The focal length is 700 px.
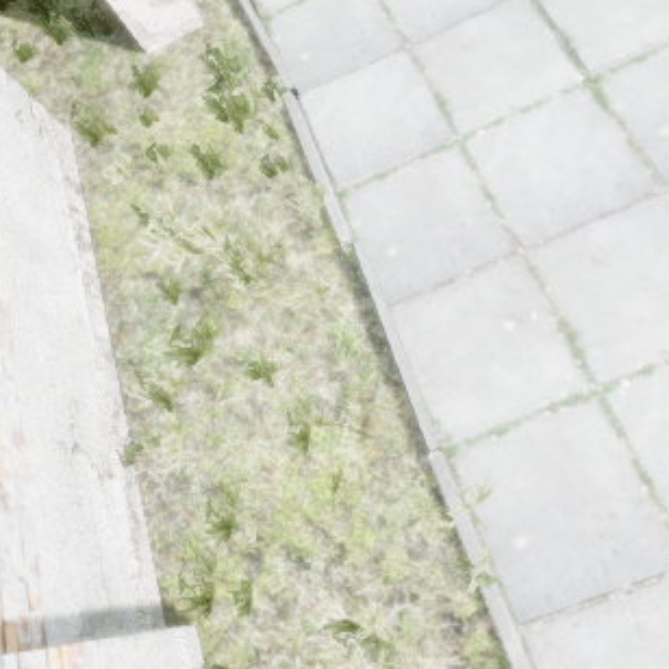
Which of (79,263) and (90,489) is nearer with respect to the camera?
(90,489)

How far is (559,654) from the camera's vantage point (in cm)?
401

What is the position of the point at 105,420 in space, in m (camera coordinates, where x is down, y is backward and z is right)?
(0.55, -4.76, -1.57)

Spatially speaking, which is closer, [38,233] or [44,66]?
[38,233]

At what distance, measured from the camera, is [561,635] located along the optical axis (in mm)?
4033

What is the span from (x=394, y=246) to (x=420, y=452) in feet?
4.66

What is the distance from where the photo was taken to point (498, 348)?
4.54 meters

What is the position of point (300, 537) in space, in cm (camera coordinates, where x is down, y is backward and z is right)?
(122, -452, -22)

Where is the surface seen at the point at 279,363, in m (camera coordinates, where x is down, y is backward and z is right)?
(0.17, -4.88, -0.40)

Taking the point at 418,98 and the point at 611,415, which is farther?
the point at 418,98

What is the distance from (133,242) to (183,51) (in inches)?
75.2

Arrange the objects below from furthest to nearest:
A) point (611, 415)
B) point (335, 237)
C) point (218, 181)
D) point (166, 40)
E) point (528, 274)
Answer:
point (166, 40) > point (218, 181) > point (335, 237) > point (528, 274) > point (611, 415)

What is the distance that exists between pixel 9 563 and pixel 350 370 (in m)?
2.29

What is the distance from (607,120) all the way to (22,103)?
446 cm

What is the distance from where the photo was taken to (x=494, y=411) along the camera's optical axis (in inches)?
175

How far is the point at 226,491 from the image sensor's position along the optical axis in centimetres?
450

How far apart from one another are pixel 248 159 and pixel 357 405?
2.24 m

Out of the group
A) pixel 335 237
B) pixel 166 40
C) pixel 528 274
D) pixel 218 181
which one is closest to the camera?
pixel 528 274

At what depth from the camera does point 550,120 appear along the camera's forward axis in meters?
4.89

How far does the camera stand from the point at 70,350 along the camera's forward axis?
4640 millimetres

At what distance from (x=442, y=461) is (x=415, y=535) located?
18.4 inches

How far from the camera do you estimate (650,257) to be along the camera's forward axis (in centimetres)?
446

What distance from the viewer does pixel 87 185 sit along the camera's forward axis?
228 inches
